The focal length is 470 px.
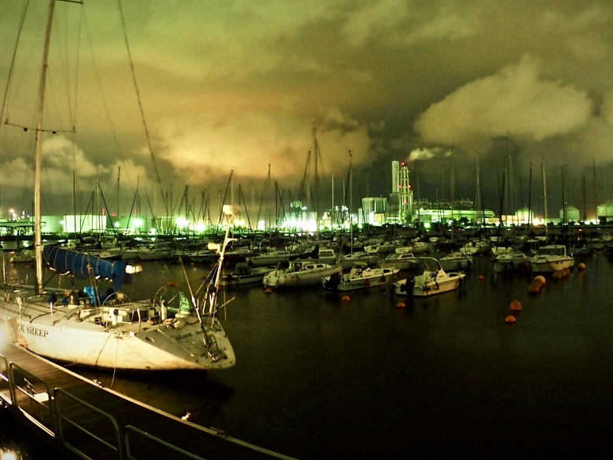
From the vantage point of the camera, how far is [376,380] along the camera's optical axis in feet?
57.2

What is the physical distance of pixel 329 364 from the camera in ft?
65.0

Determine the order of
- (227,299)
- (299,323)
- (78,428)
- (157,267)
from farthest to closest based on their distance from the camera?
(157,267)
(227,299)
(299,323)
(78,428)

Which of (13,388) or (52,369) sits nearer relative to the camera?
(13,388)

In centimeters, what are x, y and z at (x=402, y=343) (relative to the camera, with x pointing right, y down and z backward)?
(473, 556, -2261)

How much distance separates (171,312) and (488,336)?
15.5 meters

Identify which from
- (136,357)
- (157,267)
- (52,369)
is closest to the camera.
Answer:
(52,369)

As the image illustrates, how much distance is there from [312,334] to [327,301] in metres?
9.36

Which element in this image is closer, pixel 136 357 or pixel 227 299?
pixel 136 357

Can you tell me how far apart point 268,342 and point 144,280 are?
32883 mm

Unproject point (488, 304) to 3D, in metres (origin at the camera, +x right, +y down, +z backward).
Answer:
(12.76, 5.23, -31.88)

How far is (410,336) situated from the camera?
936 inches

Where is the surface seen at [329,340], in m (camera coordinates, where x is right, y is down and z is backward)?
(1.20, 5.65, -23.71)

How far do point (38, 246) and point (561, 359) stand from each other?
21.4m

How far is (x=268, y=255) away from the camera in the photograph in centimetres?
5853

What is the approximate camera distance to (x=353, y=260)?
52.5 meters

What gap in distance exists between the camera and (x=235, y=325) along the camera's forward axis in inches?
1106

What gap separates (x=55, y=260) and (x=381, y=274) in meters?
25.9

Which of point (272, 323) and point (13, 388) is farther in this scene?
point (272, 323)

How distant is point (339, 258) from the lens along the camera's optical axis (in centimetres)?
5160

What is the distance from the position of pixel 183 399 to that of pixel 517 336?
16833 millimetres

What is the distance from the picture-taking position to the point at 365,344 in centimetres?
2267

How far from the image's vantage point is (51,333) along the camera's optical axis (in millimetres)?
17397
